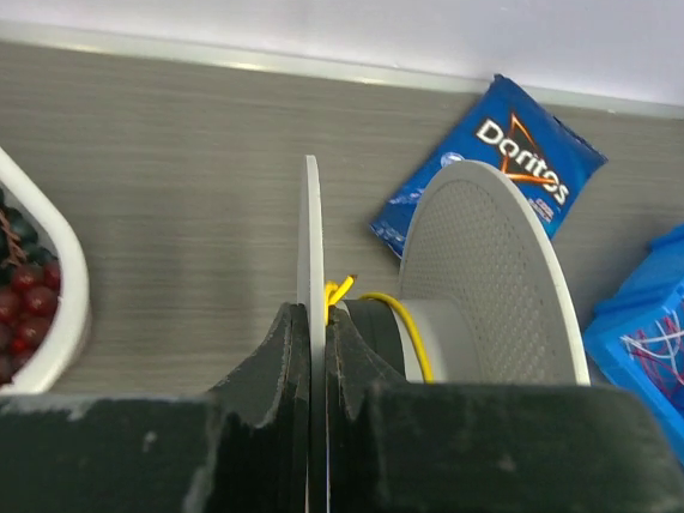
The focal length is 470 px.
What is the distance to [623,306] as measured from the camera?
517 millimetres

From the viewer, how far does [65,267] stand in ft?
0.96

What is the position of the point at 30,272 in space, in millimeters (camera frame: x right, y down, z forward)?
(-224, 12, 328)

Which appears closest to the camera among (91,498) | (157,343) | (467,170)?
(91,498)

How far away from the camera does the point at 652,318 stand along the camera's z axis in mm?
461

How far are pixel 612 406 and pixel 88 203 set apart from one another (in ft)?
1.63

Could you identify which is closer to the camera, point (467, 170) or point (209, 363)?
point (467, 170)

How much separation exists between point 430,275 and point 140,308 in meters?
0.32

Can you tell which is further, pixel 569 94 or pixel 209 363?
pixel 569 94

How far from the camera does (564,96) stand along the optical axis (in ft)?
2.17

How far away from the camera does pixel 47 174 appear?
0.45 metres

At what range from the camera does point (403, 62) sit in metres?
0.59

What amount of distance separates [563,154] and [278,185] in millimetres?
350

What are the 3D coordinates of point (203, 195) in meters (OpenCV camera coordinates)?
(-0.143, -0.062, 0.481)

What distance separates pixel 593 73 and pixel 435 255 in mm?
578

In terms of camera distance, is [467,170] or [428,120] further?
[428,120]

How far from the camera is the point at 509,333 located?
0.15m

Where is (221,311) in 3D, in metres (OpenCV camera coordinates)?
(-0.118, 0.053, 0.455)

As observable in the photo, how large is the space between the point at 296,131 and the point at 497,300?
16.42 inches

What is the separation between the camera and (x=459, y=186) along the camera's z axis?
0.19 meters

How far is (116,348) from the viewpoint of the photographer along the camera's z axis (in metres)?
0.42

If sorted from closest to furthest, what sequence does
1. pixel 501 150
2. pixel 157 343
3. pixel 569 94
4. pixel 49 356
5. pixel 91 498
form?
pixel 91 498, pixel 49 356, pixel 157 343, pixel 501 150, pixel 569 94

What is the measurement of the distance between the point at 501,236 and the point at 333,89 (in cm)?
45.0
